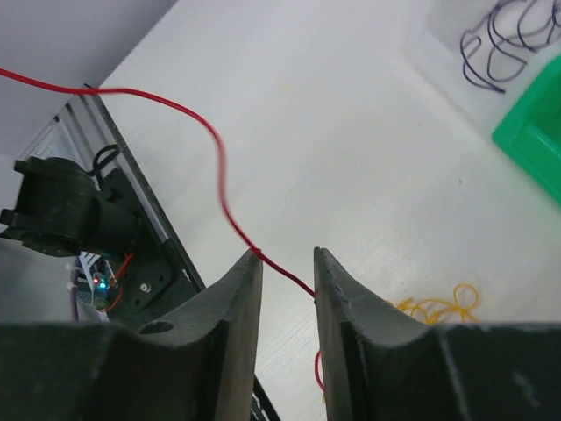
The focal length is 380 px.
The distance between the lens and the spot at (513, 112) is 26.6 cm.
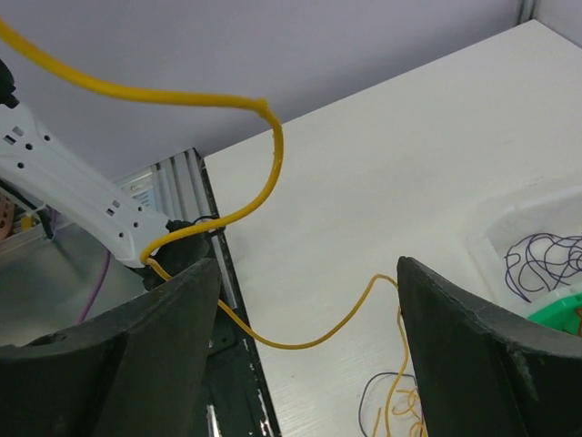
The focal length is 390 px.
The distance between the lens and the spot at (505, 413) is 6.5 cm.
